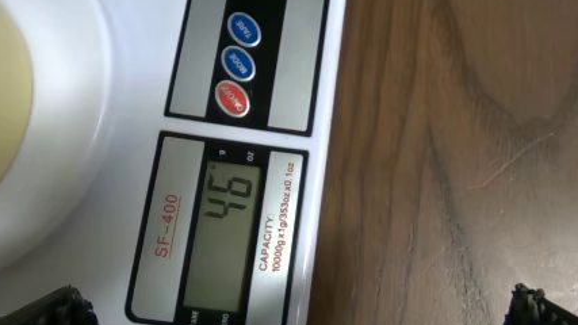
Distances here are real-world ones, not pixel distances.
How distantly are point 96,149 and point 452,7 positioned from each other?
0.511 feet

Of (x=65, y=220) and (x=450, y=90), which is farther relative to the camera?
(x=450, y=90)

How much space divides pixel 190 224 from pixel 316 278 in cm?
5.2

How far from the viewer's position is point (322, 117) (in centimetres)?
16.8

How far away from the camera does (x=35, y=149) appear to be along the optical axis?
152 millimetres

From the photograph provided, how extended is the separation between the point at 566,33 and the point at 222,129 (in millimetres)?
149

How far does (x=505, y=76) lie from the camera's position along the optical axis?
0.179 m

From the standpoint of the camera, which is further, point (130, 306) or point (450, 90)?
point (450, 90)

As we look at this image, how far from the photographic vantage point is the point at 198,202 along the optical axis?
160mm

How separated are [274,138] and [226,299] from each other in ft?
0.197

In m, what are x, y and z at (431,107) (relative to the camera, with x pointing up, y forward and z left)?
(0.023, 0.179, -0.059)

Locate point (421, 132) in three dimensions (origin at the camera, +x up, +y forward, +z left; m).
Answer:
(0.012, 0.178, -0.054)

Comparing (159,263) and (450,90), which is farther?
(450,90)

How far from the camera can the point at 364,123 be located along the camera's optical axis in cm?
18.1

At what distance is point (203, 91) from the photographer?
0.553 feet

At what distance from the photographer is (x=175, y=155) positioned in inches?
6.43

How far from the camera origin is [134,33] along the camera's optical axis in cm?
17.4

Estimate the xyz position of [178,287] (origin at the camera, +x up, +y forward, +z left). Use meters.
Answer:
(-0.044, 0.154, 0.039)

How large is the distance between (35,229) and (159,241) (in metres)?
0.041

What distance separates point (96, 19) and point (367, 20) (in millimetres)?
109

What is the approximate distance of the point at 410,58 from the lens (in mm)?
185
